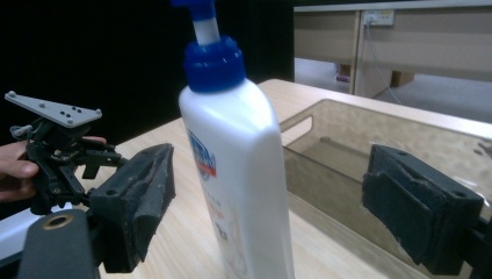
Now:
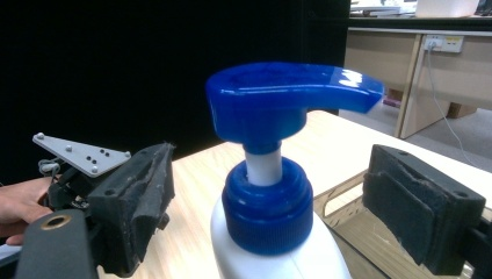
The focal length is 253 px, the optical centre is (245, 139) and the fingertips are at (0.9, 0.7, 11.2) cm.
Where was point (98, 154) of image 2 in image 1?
[70, 110]
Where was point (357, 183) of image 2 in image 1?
[306, 116]
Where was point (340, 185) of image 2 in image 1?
[288, 119]
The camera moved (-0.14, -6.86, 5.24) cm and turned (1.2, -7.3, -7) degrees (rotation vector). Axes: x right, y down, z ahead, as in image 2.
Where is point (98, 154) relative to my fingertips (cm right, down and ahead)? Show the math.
Match in image 1: (70, 110)
Lens distortion: small
Without the rotation = (70, 110) rotated by (-1.2, 7.3, 7) degrees = (118, 100)
Disparity in y = 100 - 154 = -54 px
Pixels from centre = 100 - 139 = -39 px
Depth = (focal length · move down - pixels from centre · move ahead) / disparity = (253 · (-6.86) - (-39) · 5.24) / (-54) = (-1735.58 - (-204.36)) / (-54) = -1531.22 / (-54) = 28.4 cm
Right of the camera ≈ -16.7 cm
Down from the camera ≈ 1.7 cm
From the fingertips = (right, down, depth) - fingertips = (-16.7, 1.7, 28.4) - (0.9, 0.7, 11.2) = (-17.6, 1.0, 17.2) cm
If I closed now, would that point be between the fingertips? no
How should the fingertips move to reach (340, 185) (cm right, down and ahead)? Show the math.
Match in image 1: (288, 119)
Lens distortion: small
Without the rotation = (288, 119) rotated by (-1.2, 7.3, 7) degrees = (324, 131)
Disparity in y = 131 - 185 = -54 px
Pixels from centre = 131 - 139 = -8 px
Depth = (focal length · move down - pixels from centre · move ahead) / disparity = (253 · (-6.86) - (-8) · 5.24) / (-54) = (-1735.58 - (-41.92)) / (-54) = -1693.66 / (-54) = 31.4 cm
Right of the camera = (x - centre x) · depth / focal length = (340 - 245) · 31.4 / 253 = 11.8 cm
Down from the camera = (y - centre y) · depth / focal length = (185 - 139) · 31.4 / 253 = 5.7 cm
From the fingertips = (right, down, depth) - fingertips = (11.8, 5.7, 31.4) - (0.9, 0.7, 11.2) = (10.9, 5.0, 20.2) cm
If I closed now, would that point be between the fingertips? no
